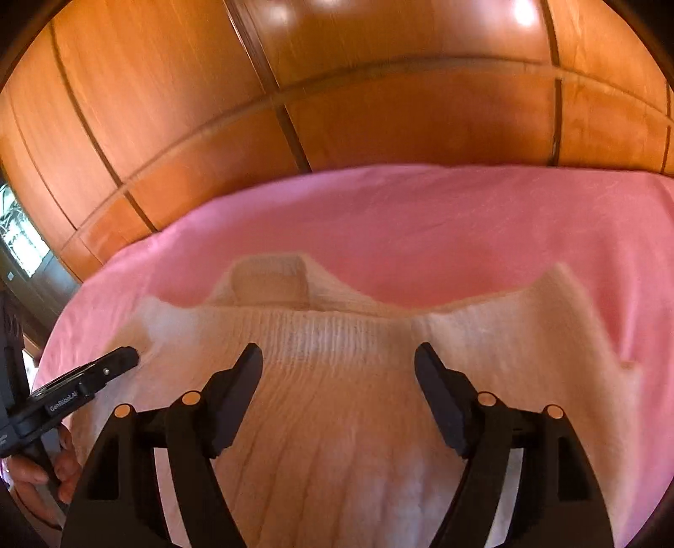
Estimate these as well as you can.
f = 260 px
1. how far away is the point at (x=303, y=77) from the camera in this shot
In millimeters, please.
268 mm
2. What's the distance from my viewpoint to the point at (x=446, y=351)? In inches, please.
4.8 in
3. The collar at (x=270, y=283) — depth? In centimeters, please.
19.9 cm
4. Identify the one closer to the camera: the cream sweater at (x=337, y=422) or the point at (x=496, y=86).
the cream sweater at (x=337, y=422)
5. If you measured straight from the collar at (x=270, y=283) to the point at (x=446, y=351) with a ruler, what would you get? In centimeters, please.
13.6 cm
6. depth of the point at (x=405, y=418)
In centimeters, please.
11.0 cm
